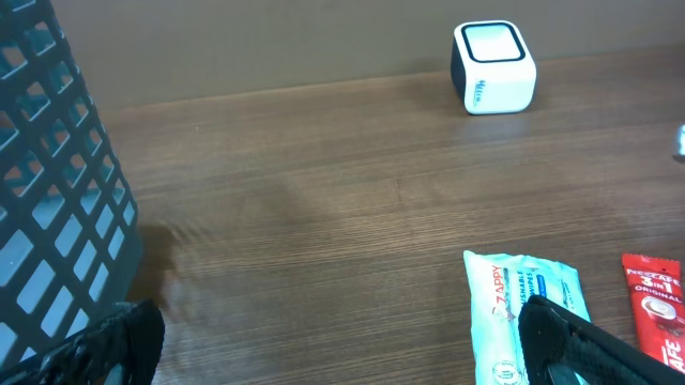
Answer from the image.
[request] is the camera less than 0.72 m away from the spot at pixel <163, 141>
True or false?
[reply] True.
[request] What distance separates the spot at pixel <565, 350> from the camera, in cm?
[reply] 7.4 cm or so.
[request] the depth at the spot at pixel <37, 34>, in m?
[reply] I'd estimate 0.203 m.
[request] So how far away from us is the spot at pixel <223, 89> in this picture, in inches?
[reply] Around 22.8 in.
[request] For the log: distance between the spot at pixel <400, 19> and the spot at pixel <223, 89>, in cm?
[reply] About 30.8 cm apart.
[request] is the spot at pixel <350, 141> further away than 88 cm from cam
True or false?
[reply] False.
